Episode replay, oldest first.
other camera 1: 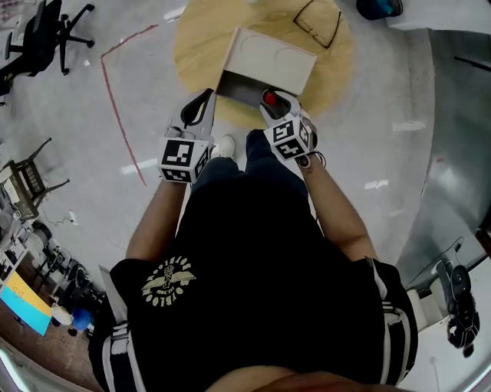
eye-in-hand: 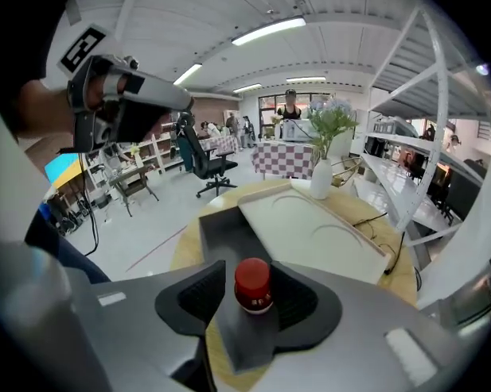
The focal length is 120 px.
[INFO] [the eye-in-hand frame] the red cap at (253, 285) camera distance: 3.2 in
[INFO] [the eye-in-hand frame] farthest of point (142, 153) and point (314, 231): Point (142, 153)
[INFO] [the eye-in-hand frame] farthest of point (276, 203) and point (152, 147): Point (152, 147)
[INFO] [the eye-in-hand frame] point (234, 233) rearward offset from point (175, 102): 5.7 in
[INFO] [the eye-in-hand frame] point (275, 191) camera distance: 10.3 in
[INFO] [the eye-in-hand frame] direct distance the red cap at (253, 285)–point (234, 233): 6.7 in
